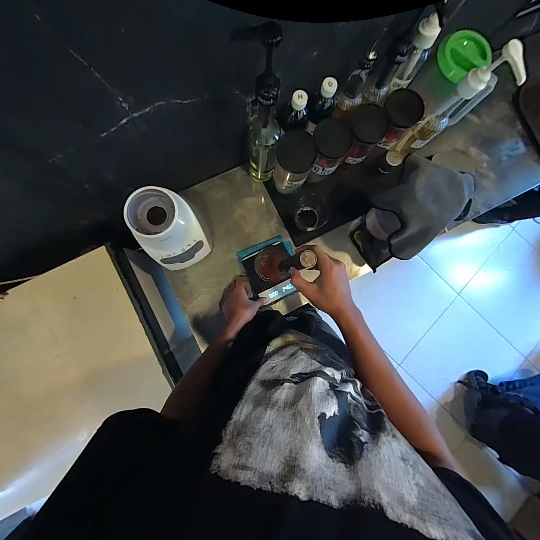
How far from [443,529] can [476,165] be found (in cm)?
104.5

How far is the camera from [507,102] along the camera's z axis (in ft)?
2.526

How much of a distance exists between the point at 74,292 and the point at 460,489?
2.621ft

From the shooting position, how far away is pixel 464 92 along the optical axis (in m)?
0.485

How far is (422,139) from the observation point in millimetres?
639

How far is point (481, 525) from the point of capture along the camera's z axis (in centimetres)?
21.3

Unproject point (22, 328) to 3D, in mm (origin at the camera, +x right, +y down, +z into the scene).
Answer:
(-624, 147, 605)

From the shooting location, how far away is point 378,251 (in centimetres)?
70.4

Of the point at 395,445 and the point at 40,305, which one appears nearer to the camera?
the point at 395,445

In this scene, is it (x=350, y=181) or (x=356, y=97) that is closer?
(x=356, y=97)

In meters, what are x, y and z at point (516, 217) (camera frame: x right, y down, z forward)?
(1.587, -0.339, 1.544)

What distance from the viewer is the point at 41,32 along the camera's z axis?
0.856 ft

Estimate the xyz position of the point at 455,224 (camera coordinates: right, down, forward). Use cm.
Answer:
(58.8, -14.4, 76.1)

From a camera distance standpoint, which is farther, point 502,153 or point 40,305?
point 502,153

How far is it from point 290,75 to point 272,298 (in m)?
0.516

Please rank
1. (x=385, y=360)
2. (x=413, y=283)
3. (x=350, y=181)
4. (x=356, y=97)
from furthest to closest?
(x=413, y=283), (x=350, y=181), (x=356, y=97), (x=385, y=360)

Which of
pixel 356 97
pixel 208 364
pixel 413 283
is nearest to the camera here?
pixel 208 364

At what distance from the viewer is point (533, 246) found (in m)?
1.536

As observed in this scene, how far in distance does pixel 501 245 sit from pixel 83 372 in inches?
89.66

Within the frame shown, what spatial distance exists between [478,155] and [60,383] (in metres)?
1.431

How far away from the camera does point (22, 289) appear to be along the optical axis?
0.594m

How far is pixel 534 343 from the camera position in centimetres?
158.8

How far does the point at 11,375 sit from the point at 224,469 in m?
0.737
